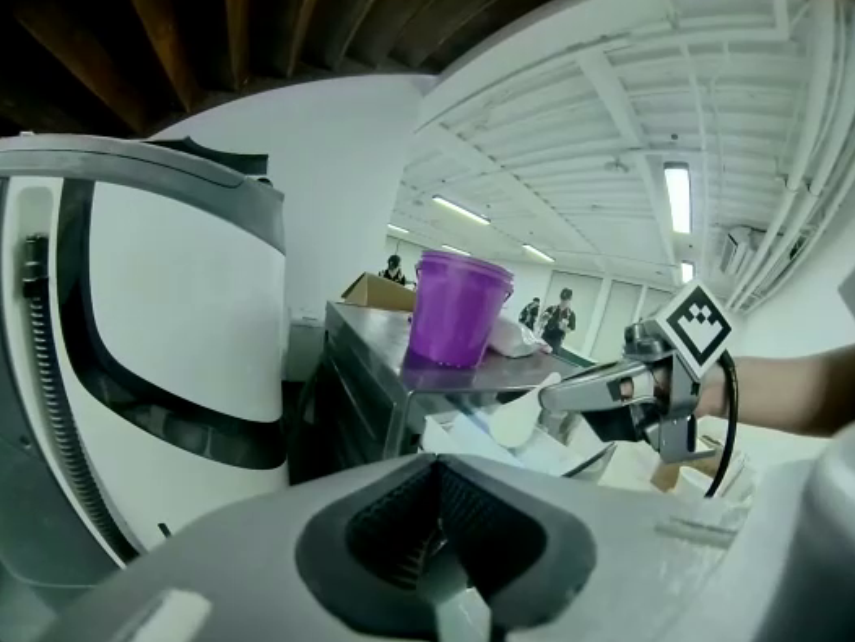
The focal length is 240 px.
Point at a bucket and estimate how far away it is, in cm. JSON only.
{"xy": [460, 309], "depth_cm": 36.5}
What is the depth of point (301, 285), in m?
1.451
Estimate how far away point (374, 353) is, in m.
0.344
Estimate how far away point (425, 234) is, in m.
5.157
